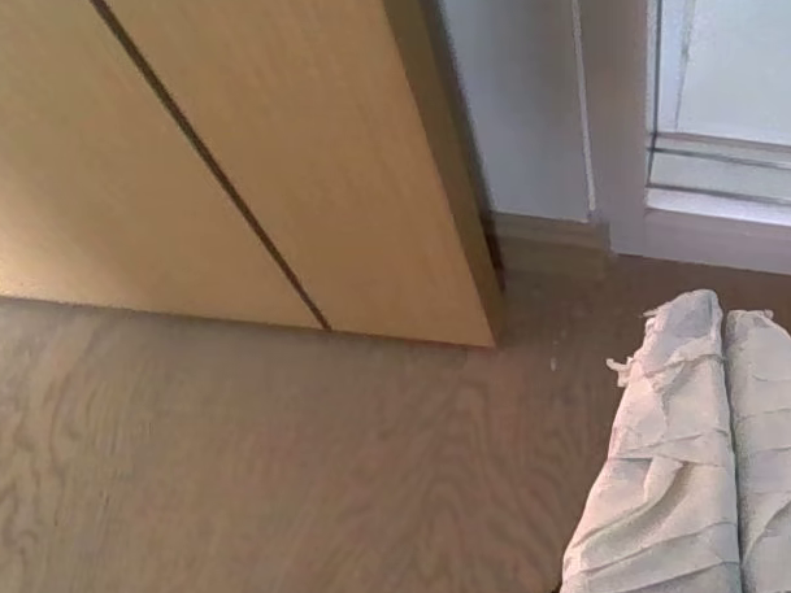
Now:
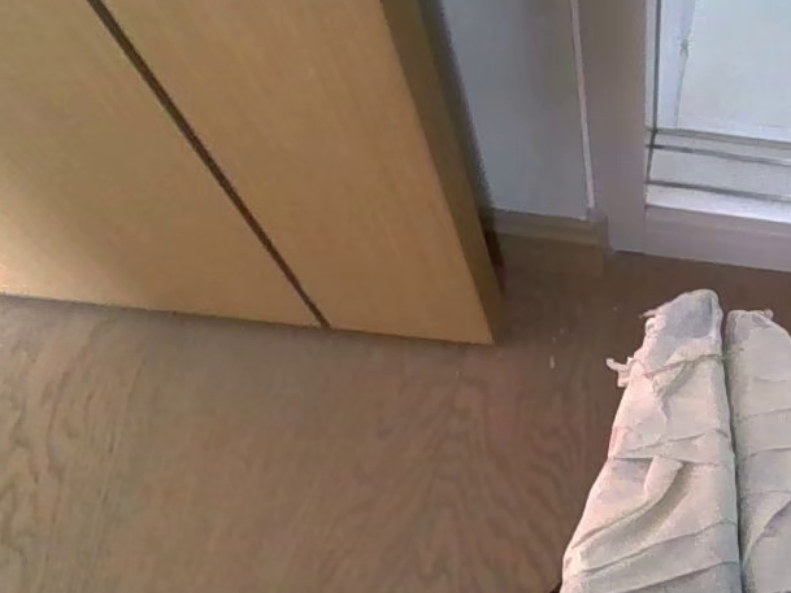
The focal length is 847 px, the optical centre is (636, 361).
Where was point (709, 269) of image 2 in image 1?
[709, 271]
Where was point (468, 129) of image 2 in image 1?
[469, 132]
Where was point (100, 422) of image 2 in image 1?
[102, 424]
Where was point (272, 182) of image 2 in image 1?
[274, 184]
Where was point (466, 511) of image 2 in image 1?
[467, 513]
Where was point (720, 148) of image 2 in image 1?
[720, 151]
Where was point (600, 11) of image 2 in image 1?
[601, 14]
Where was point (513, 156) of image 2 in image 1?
[514, 159]
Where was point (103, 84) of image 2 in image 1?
[107, 87]
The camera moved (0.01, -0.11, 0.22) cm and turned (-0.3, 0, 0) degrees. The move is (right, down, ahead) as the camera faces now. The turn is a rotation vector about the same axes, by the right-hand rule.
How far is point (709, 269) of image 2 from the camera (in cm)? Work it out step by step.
Match in image 1: (709, 271)
Lens distortion: small
Without the rotation = (709, 271) rotated by (0.3, 0, 0) degrees = (709, 267)
Parallax in y = 267 - 269 = -2 px, too small to triangulate
Depth ≈ 83.9 cm
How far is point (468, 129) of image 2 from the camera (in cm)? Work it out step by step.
Match in image 1: (469, 132)
Lens distortion: small
Without the rotation = (469, 132) rotated by (0.3, 0, 0) degrees = (469, 127)
Parallax in y = 127 - 129 = -2 px, too small to triangulate
Depth ≈ 67.4 cm
